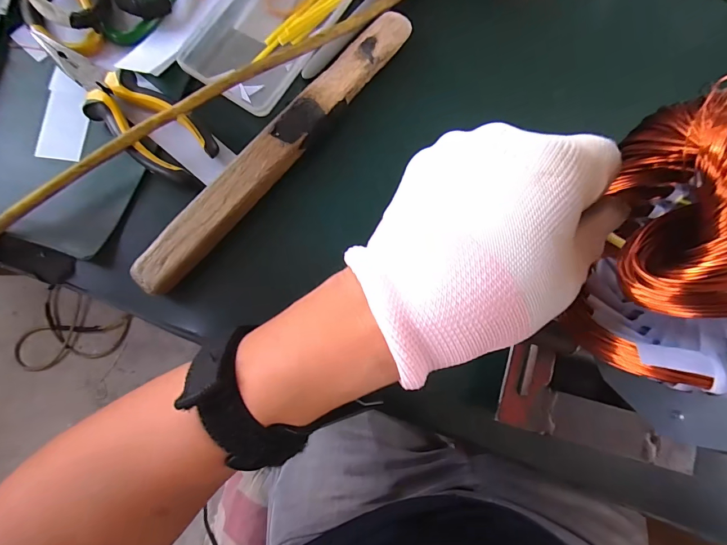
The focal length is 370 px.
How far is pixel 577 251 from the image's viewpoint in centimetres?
14.8

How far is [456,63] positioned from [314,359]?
0.292m

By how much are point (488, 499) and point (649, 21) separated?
0.474m

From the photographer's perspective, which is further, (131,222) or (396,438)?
(396,438)

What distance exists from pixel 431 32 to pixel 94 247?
0.312m

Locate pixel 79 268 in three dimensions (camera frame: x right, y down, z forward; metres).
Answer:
(-0.204, -0.003, 0.267)

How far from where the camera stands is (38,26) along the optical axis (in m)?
0.286

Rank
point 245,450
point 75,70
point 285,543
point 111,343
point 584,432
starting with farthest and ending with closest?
point 111,343
point 285,543
point 75,70
point 584,432
point 245,450

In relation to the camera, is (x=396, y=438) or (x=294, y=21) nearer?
(x=294, y=21)

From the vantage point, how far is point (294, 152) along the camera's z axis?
0.894 feet

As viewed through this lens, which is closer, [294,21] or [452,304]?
[452,304]

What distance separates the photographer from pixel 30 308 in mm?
975

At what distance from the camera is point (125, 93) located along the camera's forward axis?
0.267m

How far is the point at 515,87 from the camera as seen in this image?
1.071ft

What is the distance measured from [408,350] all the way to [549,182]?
0.076 meters

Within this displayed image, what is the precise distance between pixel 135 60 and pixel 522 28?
0.319 meters

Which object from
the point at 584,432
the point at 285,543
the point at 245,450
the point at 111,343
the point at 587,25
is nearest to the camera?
the point at 245,450

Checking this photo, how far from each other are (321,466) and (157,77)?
1.268 feet

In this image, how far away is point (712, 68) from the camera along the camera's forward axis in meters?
0.330

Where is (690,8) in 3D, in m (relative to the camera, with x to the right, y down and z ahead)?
(0.295, -0.238, 0.335)

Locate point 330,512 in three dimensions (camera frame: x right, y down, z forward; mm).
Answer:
(-33, 241, 374)

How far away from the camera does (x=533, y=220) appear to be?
4.99 inches

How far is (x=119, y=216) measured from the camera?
0.274 meters
